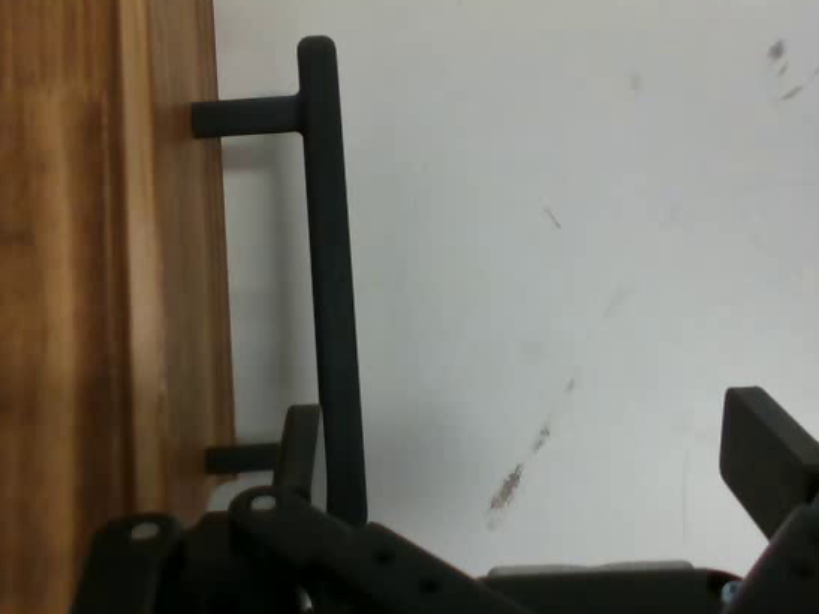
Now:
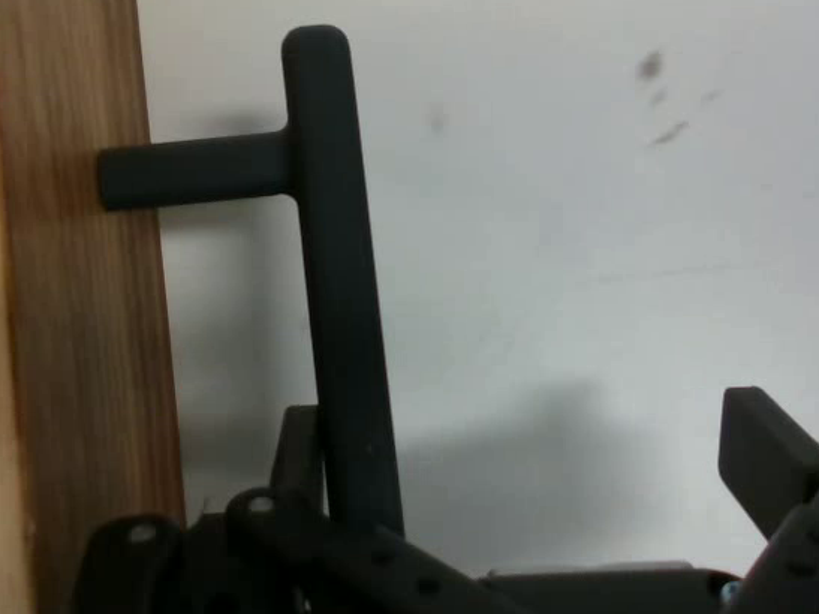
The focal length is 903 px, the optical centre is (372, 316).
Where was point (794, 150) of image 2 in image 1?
out of view
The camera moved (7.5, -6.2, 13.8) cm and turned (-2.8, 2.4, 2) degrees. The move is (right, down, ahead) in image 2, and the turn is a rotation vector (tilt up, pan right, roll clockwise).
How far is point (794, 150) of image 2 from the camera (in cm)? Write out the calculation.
Match in image 1: out of view, so can't triangulate
Depth ≈ 24.7 cm
